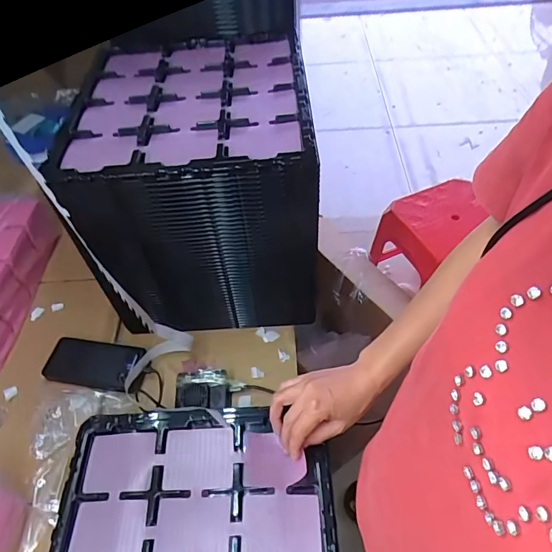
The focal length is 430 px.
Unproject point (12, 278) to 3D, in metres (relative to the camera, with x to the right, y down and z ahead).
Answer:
(-0.465, 0.004, 0.762)

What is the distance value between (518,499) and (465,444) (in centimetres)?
4.2

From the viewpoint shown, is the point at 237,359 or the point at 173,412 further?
the point at 237,359

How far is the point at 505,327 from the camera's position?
0.243m

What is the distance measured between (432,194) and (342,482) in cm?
86.9

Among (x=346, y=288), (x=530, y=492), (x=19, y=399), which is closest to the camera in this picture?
(x=530, y=492)

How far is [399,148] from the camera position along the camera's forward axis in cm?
224.7

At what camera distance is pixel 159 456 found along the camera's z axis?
1.856 ft

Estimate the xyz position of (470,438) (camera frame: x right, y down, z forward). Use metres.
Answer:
(0.111, 0.093, 0.247)

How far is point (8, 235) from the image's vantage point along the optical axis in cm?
78.7

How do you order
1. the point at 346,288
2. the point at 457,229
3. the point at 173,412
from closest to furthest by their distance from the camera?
1. the point at 173,412
2. the point at 346,288
3. the point at 457,229

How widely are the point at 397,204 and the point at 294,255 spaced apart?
0.730 m

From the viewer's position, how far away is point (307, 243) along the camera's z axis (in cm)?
66.3

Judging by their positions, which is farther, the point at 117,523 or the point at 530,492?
the point at 117,523

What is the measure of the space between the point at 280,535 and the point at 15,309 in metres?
0.596

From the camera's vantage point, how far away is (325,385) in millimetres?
516

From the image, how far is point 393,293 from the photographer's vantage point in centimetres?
131.2

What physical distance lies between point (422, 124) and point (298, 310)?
1.853 meters

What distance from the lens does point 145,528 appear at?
20.35 inches

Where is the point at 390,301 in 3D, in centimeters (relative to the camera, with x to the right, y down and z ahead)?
(34.8, 7.7, 131.1)

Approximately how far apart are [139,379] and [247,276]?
241 millimetres

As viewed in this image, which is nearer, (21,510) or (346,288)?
(21,510)

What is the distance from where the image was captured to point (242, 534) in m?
0.501
